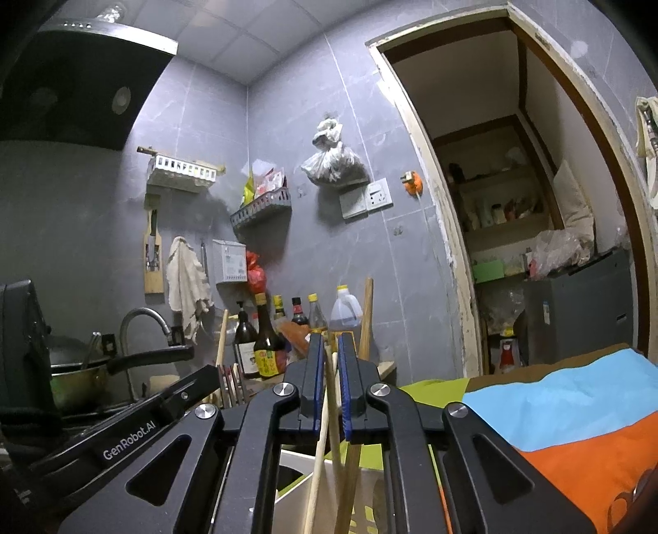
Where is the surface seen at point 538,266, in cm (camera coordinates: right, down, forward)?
(94.7, -3.7, 83.2)

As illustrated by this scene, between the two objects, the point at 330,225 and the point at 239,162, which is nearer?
the point at 330,225

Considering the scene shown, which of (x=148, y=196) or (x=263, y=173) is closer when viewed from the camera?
(x=148, y=196)

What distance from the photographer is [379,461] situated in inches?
9.11

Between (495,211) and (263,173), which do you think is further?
(495,211)

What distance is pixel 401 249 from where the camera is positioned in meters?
0.704

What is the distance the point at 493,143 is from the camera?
1.509 metres

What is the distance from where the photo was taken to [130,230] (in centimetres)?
62.8

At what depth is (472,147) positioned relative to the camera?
5.316ft

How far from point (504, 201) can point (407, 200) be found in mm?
1438

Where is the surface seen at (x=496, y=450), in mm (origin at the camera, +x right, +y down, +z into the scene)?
(47, 48, 45)

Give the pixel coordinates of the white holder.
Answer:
[296, 484]

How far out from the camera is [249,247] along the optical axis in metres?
1.038

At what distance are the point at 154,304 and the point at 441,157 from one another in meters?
2.151

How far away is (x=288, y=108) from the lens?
98.0 centimetres

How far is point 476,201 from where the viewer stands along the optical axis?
164.8 cm

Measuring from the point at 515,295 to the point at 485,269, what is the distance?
0.314 metres

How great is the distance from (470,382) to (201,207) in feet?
3.313
